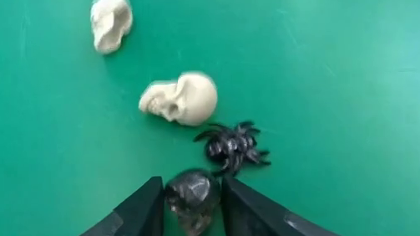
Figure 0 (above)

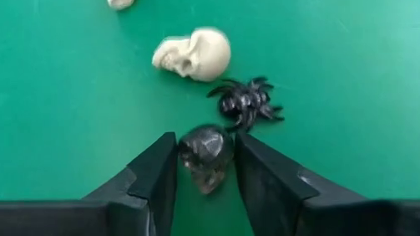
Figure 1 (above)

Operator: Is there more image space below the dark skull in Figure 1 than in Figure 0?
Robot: yes
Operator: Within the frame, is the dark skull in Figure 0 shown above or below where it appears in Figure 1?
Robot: below
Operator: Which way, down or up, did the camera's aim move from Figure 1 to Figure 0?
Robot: up
